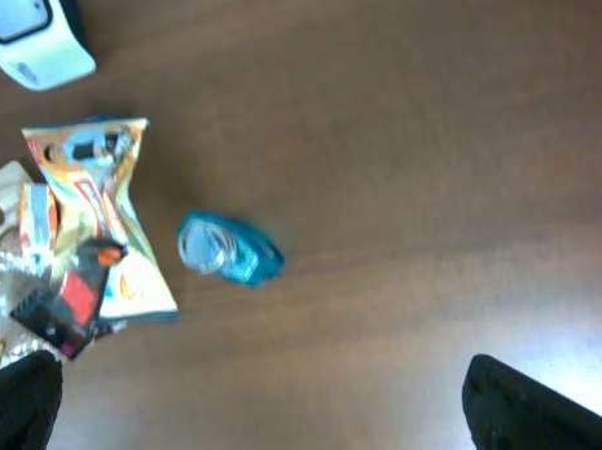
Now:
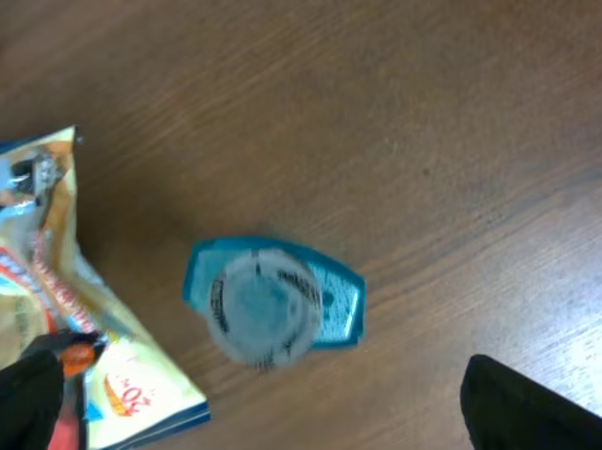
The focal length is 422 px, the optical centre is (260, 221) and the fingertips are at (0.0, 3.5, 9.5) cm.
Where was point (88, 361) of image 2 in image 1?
[116, 259]
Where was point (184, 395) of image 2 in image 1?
[166, 300]
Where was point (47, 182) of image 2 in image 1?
[122, 149]
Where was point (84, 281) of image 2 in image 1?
[126, 213]
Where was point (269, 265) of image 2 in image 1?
[210, 231]
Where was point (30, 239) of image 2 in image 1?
[104, 179]
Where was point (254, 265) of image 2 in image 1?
[203, 229]
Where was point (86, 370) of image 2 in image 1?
[112, 264]
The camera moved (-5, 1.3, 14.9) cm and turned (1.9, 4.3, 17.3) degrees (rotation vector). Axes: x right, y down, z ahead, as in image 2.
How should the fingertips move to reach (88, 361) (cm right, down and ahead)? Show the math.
In image 1: (116, 259)
Lens distortion: small
With the camera's turn undone = (116, 259) rotated by (-1.9, -4.3, -17.3) degrees = (100, 322)
Disparity in y = 322 − 361 = -39 px
Pixels from centre = 322 − 221 = 101 px
Depth = (focal length × move down − pixels from centre × move ahead) / disparity = (422 × 1.3 − 101 × 14.9) / (-39) = (548.6 − 1504.9) / (-39) = -956.3 / (-39) = 24.5 cm
Right of the camera = (x − centre x) × depth / focal length = (88 − 260) × 24.5 / 422 = -10.0 cm
Down from the camera = (y − centre y) × depth / focal length = (361 − 221) × 24.5 / 422 = 8.1 cm
Offset = (right, down, depth) − fingertips = (-10.0, 8.1, 24.5) − (0.0, 3.5, 9.5) = (-10.0, 4.6, 15.0) cm
Between the fingers? no
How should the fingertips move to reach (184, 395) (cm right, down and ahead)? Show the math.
In image 1: (166, 300)
Lens distortion: small
With the camera's turn undone = (166, 300) rotated by (-1.9, -4.3, -17.3) degrees = (163, 346)
Disparity in y = 346 − 395 = -49 px
Pixels from centre = 346 − 221 = 125 px
Depth = (focal length × move down − pixels from centre × move ahead) / disparity = (422 × 1.3 − 125 × 14.9) / (-49) = (548.6 − 1862.5) / (-49) = -1313.9 / (-49) = 26.8 cm
Right of the camera = (x − centre x) × depth / focal length = (184 − 260) × 26.8 / 422 = -4.8 cm
Down from the camera = (y − centre y) × depth / focal length = (395 − 221) × 26.8 / 422 = 11.1 cm
Offset = (right, down, depth) − fingertips = (-4.8, 11.1, 26.8) − (0.0, 3.5, 9.5) = (-4.8, 7.6, 17.3) cm
Between the fingers? no
